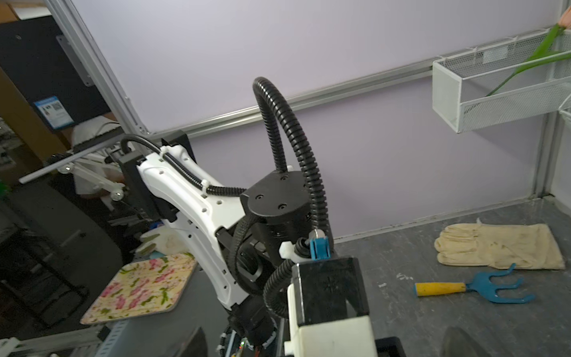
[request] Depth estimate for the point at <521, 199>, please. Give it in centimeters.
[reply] 65.5 cm
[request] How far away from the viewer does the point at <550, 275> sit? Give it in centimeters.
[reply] 46.8 cm
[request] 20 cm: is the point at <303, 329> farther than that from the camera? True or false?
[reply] false
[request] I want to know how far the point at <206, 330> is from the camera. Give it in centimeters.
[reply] 66.9 cm
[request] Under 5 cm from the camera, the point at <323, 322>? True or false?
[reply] false
